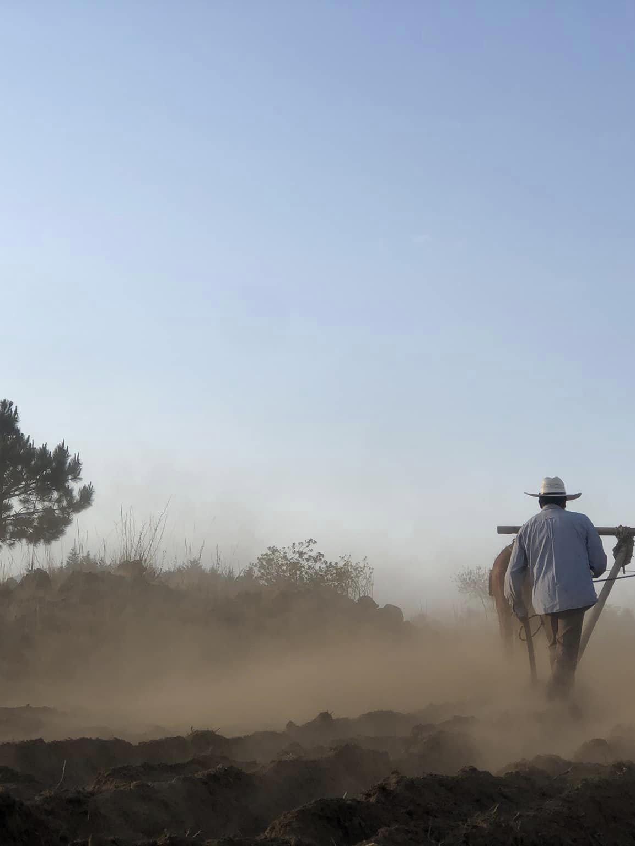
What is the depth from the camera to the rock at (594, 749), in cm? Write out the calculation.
Edge pixels: (573, 753), (615, 755)
Actual size across the line of sight ≈ 31.4 cm
Size in the image = √((615 - 573)² + (755 - 753)²) = 42 px
Focal length ≈ 1020 px
Distance = focal length × actual size / size in the image = 1020 × 31.4 / 42 = 762.6 cm
